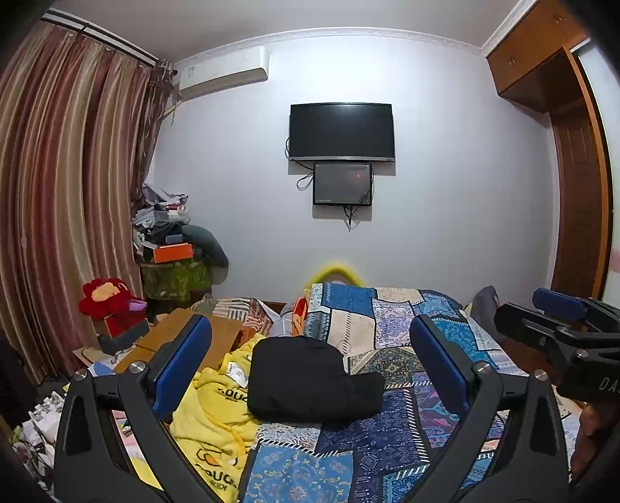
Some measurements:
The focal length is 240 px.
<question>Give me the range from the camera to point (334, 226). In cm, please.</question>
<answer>165.6 cm.</answer>
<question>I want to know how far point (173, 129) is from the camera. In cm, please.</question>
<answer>170.5 cm.</answer>
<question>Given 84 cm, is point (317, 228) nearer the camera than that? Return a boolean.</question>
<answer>False</answer>
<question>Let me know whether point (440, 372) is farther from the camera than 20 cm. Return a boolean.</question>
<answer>False</answer>
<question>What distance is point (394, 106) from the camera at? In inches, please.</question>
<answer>56.5 in.</answer>
